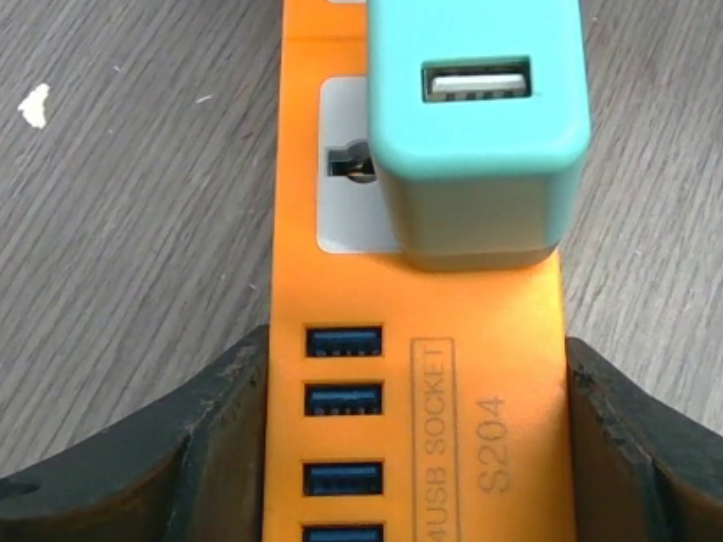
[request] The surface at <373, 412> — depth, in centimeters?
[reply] 12.2 cm
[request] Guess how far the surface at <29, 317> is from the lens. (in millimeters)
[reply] 161 mm
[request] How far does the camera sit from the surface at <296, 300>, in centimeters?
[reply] 12.7 cm
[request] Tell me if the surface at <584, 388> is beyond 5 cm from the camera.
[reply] yes
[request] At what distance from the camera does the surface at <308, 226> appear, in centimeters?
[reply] 13.1 cm
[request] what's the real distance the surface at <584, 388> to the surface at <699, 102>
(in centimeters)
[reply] 8.8 cm
